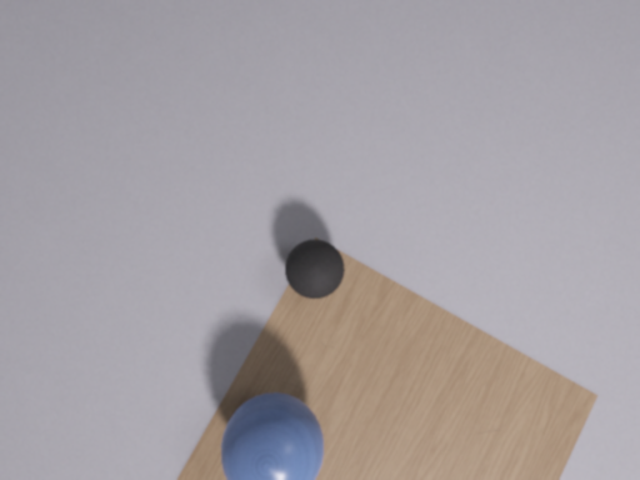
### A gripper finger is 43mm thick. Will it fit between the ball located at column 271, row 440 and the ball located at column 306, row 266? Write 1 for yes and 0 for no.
1

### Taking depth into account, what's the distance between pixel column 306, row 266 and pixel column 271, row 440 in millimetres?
about 107mm

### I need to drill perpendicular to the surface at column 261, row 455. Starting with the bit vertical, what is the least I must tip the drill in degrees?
about 11 deg

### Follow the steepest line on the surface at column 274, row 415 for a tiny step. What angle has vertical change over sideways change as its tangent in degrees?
about 51 deg

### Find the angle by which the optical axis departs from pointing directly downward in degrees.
about 8 deg

